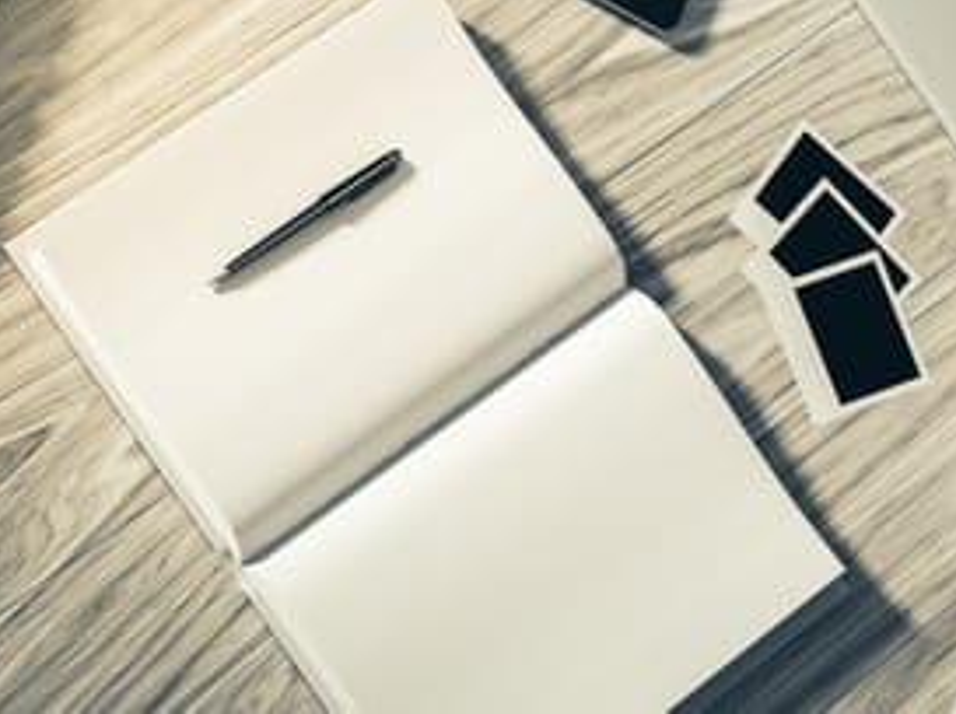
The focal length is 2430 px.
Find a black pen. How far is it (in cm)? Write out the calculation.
Position in the image: (313, 215)
Endpoints: (211, 285), (400, 152)
Size in the image = √((400 - 211)² + (285 - 152)²) = 231 px
Real size ≈ 11.9 cm
Depth = focal length · real size / size in the image = 2430 · 11.9 / 231 = 125.2 cm
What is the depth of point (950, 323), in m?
1.36
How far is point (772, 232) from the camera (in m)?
1.34
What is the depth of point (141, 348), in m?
1.21
